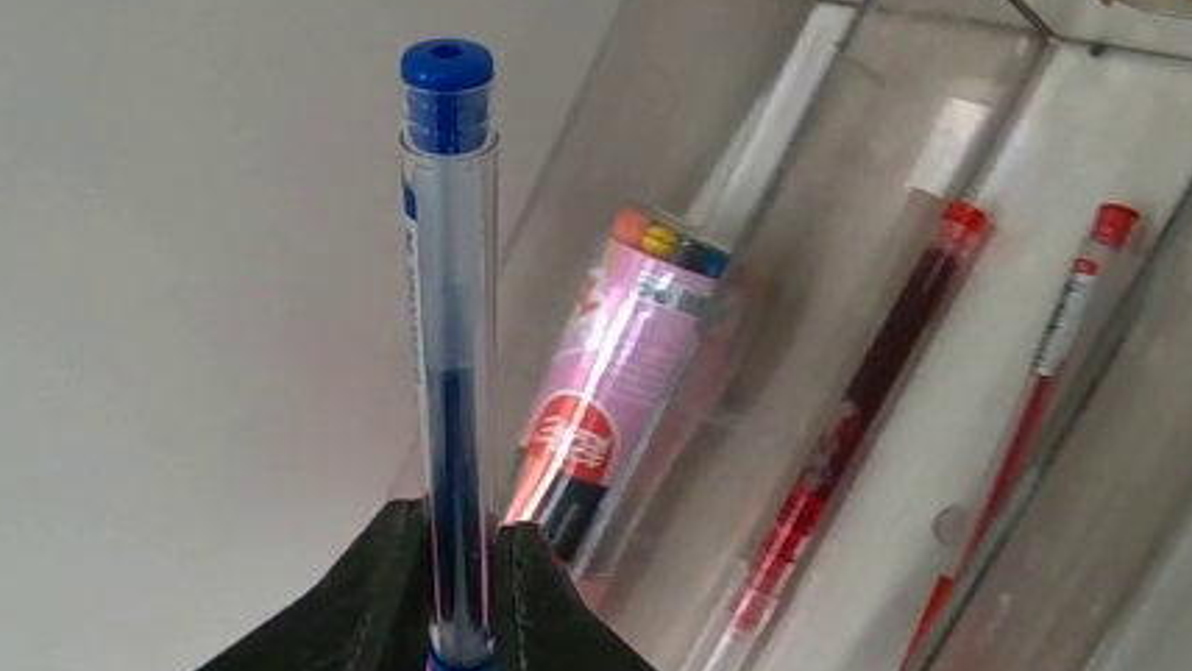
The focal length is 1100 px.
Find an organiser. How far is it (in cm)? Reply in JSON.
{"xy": [850, 48], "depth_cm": 21.9}
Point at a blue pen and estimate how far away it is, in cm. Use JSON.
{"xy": [447, 73], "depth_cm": 9.3}
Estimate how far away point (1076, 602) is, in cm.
19.9
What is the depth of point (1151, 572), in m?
0.21
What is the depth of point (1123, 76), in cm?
23.6
